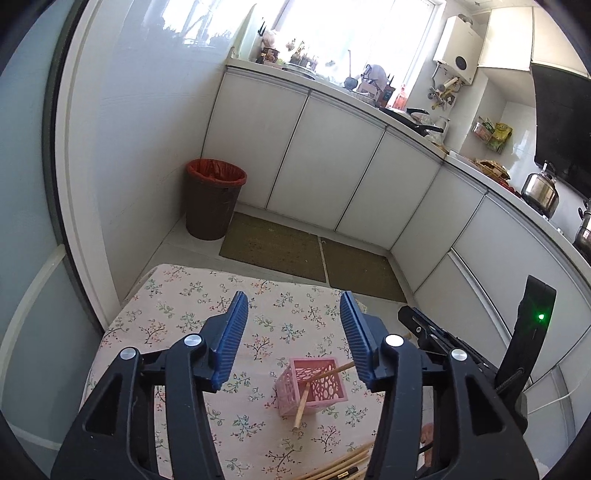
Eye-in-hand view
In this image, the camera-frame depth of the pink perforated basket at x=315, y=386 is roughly 12.7 in.
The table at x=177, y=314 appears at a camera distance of 15.0 in.
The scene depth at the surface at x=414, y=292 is 41.6 in.
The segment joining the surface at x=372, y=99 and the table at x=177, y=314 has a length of 60.6 in.
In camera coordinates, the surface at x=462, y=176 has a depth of 34.2 in.
